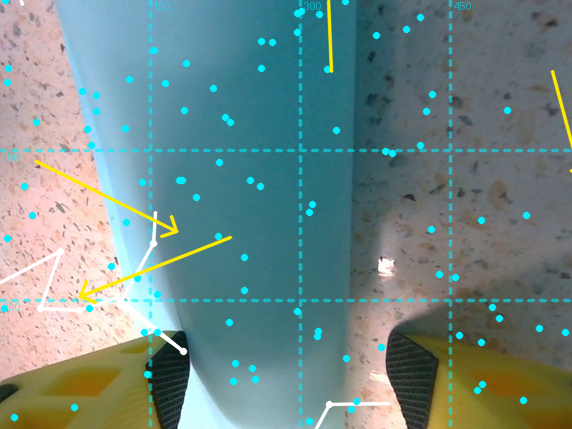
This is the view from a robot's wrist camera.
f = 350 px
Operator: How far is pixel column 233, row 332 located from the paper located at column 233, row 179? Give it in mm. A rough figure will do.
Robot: About 49 millimeters, straight-line.
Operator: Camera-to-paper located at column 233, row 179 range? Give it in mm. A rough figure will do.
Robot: About 84 millimeters from the camera.
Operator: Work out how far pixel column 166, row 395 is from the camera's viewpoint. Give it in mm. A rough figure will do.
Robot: Roughly 78 millimeters from the viewpoint.
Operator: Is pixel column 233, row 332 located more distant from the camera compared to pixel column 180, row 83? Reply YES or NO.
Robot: YES.
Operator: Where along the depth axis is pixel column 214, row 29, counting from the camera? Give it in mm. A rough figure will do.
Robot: Close to 72 millimeters.
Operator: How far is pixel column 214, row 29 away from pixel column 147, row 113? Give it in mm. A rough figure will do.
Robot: Roughly 30 millimeters in a straight line.
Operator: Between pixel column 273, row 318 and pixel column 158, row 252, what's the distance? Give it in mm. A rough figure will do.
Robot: Close to 42 millimeters.
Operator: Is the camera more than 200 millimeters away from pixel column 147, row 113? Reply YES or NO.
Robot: NO.
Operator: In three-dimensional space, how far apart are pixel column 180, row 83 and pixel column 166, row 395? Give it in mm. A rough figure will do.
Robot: Just about 71 millimeters.
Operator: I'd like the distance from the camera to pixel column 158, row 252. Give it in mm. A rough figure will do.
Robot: Looks like 109 millimeters.
